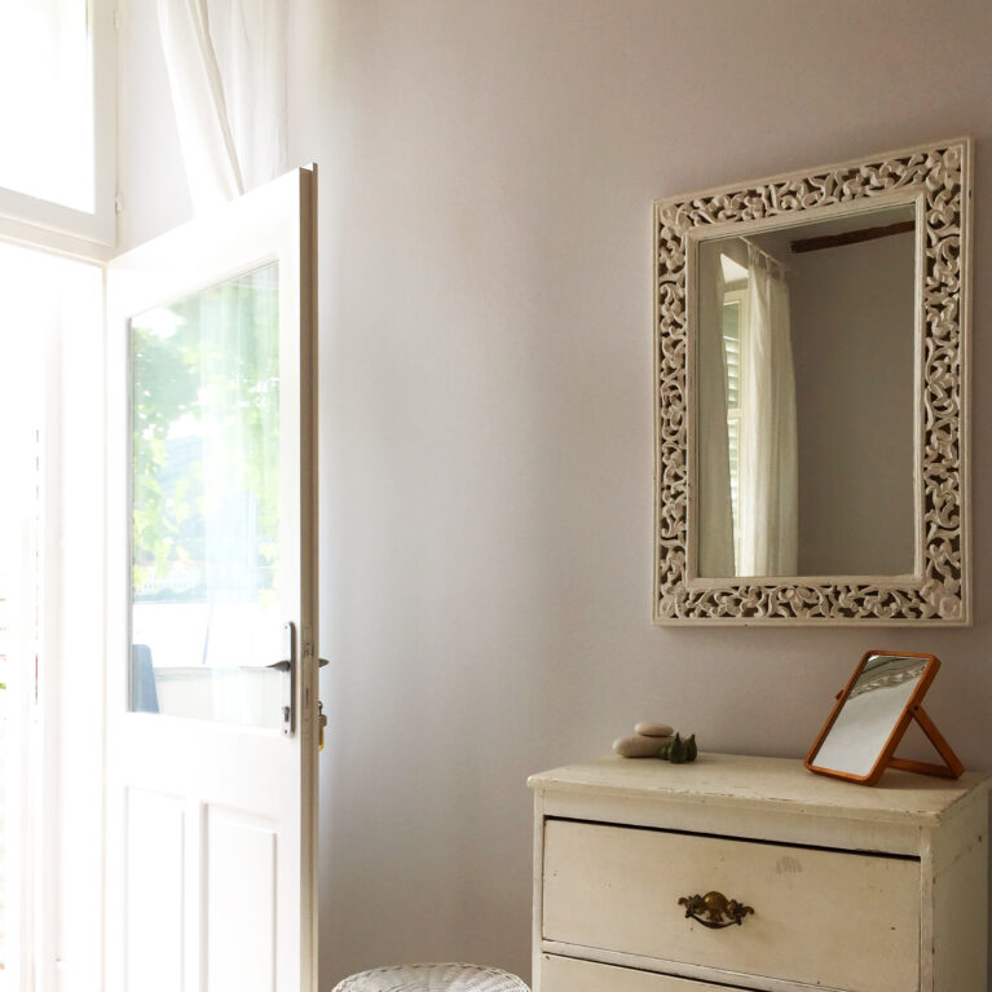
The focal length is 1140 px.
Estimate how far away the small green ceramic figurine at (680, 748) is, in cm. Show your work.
Opposite edges: (659, 753), (697, 753)
True size ≈ 6.2 cm
Apparent size = 697 - 659 = 38 px
Depth = focal length × true size / apparent size = 1140 × 6.2 / 38 = 186.0 cm
